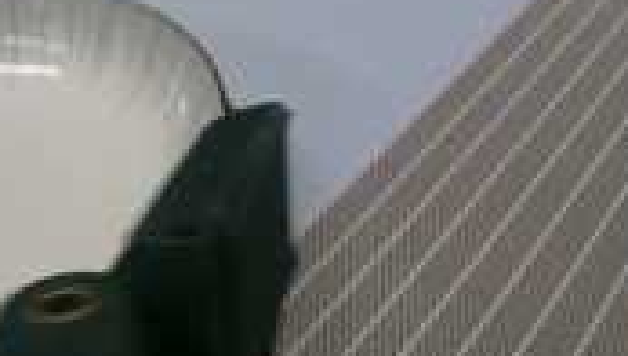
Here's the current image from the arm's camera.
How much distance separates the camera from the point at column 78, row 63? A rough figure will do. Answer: 27 cm
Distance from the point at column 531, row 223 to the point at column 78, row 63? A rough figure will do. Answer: 16 cm
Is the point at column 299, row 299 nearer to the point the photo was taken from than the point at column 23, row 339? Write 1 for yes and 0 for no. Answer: 0
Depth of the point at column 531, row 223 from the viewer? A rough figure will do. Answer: 23 cm
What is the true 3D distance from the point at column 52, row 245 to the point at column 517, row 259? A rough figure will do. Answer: 14 cm
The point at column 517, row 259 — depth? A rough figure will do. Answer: 22 cm
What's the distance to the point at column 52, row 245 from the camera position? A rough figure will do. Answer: 25 cm
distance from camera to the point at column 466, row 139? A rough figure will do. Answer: 26 cm
